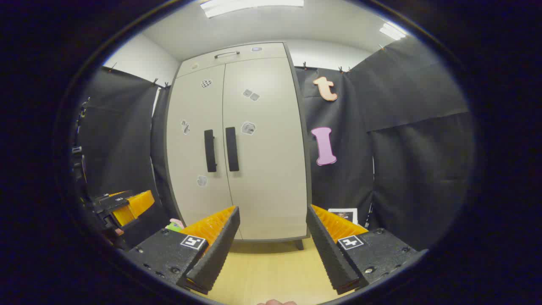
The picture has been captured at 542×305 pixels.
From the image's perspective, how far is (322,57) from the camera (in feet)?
3.141

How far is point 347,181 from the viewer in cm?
96.0

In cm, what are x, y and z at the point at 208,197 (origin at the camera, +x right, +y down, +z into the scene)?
(-23.3, 17.5, 44.0)

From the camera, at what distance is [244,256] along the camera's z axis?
20.24 inches

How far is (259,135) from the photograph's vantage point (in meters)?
0.423

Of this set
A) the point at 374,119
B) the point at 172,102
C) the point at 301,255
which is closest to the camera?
the point at 172,102

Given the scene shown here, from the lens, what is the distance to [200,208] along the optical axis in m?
0.442

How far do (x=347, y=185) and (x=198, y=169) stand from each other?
1.044 meters

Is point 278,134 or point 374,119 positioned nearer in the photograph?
point 278,134

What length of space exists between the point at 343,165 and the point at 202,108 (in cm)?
102.0

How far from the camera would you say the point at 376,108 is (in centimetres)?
76.5

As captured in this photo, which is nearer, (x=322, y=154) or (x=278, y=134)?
(x=278, y=134)

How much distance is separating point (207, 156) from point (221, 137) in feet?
0.278

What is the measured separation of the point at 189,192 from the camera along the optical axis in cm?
43.5

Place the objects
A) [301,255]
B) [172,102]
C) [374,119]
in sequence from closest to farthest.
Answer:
[172,102]
[301,255]
[374,119]

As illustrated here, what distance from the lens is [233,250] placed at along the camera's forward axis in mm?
558

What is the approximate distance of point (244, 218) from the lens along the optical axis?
450mm

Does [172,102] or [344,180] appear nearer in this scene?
[172,102]

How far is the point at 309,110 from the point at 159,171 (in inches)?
54.36

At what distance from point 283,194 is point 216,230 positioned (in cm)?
36.4

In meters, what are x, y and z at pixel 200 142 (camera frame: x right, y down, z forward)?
(-0.247, -0.051, 0.425)

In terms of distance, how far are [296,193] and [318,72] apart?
1.187 metres

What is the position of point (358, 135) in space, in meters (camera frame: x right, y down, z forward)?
(0.717, -0.191, 0.941)
